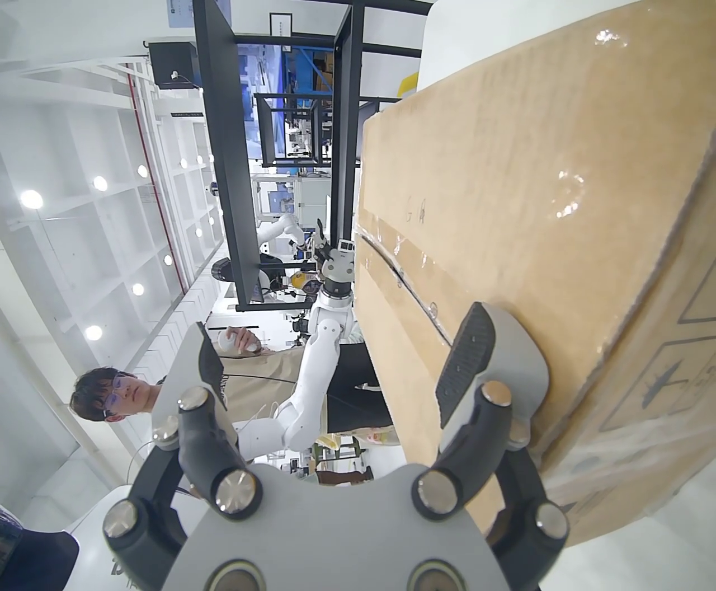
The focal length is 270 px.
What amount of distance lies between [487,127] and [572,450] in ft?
0.386

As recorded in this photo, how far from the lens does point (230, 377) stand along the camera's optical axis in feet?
2.758

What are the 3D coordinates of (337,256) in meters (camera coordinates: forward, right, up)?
(0.557, -0.041, 0.075)

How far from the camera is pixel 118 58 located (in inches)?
98.08

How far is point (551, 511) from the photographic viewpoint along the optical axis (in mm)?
62

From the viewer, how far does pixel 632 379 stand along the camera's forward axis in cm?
7.0

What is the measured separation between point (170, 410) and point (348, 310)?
1.793 feet

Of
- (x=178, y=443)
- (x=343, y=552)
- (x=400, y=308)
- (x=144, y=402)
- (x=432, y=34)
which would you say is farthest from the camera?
(x=144, y=402)

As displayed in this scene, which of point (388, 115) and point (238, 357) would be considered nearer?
point (388, 115)

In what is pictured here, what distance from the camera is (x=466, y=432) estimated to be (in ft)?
0.221

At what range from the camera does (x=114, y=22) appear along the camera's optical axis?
7.325ft

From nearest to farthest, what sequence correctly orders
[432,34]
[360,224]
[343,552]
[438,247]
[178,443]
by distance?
1. [343,552]
2. [178,443]
3. [438,247]
4. [360,224]
5. [432,34]

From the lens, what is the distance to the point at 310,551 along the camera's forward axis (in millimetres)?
48

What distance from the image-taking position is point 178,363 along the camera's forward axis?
0.301ft

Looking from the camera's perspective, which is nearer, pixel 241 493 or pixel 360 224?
pixel 241 493

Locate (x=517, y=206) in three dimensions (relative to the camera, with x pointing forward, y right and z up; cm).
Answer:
(9.2, 5.6, 3.0)

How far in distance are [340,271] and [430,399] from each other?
0.421 metres

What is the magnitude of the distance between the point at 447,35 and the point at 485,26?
4.67 inches

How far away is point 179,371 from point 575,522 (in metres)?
0.199

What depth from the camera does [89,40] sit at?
2.289 metres

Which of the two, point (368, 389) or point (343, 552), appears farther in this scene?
point (368, 389)

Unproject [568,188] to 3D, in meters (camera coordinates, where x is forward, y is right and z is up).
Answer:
(0.074, 0.060, 0.030)

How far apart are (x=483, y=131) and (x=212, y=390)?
136mm
